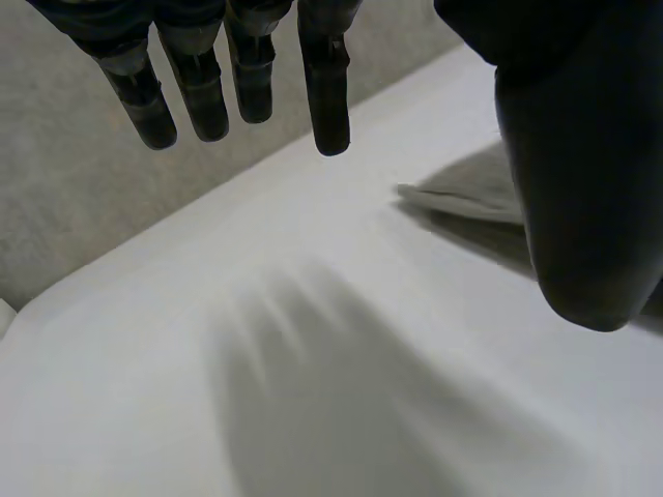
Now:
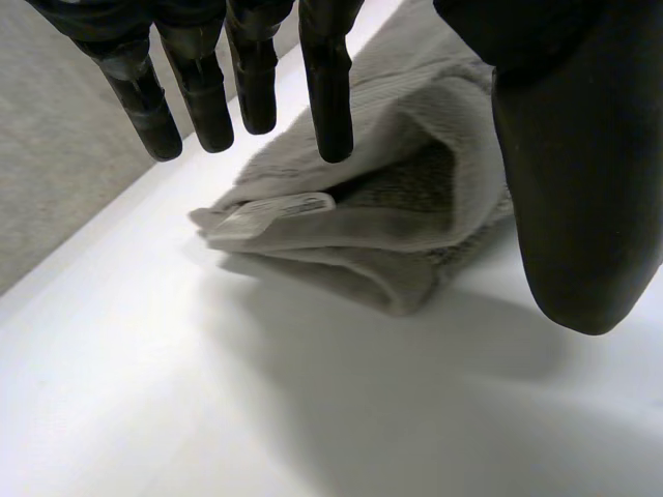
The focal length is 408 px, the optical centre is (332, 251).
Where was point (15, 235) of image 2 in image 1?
[222, 146]
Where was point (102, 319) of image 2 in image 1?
[323, 229]
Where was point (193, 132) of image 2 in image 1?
[387, 87]
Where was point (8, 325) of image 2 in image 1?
[215, 220]
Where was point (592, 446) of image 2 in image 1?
out of view
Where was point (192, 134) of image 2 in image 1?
[385, 89]
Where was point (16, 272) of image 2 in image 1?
[214, 179]
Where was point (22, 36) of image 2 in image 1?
out of view
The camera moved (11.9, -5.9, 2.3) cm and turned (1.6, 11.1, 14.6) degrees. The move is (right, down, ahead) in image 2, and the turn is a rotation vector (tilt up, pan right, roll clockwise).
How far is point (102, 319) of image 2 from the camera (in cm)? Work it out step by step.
Same point in image 1: (323, 229)
Lens distortion: small
Corrected for the turn = (323, 229) rotated by (-1.6, -11.1, -14.6) degrees = (240, 253)
Shift in x = 240 - 102 = 138 px
Pixels from centre = 240 - 332 = -92 px
Depth = (focal length * move right - pixels from centre * move ahead) / shift = (408 * 11.9 - (-92) * 2.3) / 138 = (4855.2 - (-211.6)) / 138 = 5066.8 / 138 = 36.7 cm
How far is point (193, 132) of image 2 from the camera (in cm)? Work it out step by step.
Same point in image 1: (387, 87)
Lens distortion: small
Corrected for the turn = (387, 87) rotated by (-1.6, -11.1, -14.6) degrees = (267, 101)
Shift in x = 267 - 193 = 74 px
Pixels from centre = 267 - 332 = -65 px
Depth = (focal length * move right - pixels from centre * move ahead) / shift = (408 * 11.9 - (-65) * 2.3) / 74 = (4855.2 - (-149.5)) / 74 = 5004.7 / 74 = 67.6 cm
